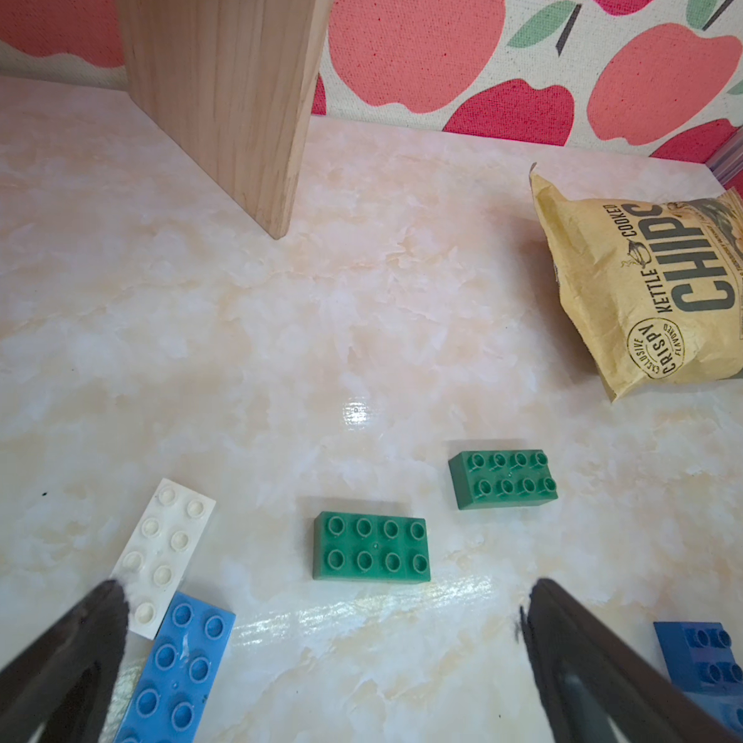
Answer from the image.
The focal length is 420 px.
Question: From the camera's view, which side of the green brick at column 370, row 547 faces away from the white brick at column 167, row 553, right or left, so a sideways reach there won't hit the white brick at column 167, row 553?
Answer: right

Question: If a robot used the green brick at column 370, row 547's position as its estimate of where the white brick at column 167, row 553 is, which way would that estimate be off in the image, right or left?
Answer: right

Question: When a scanner sweeps this picture from top to bottom, does it reach the pale blue brick at column 186, row 670 later than the green brick at column 370, row 547?
Answer: yes

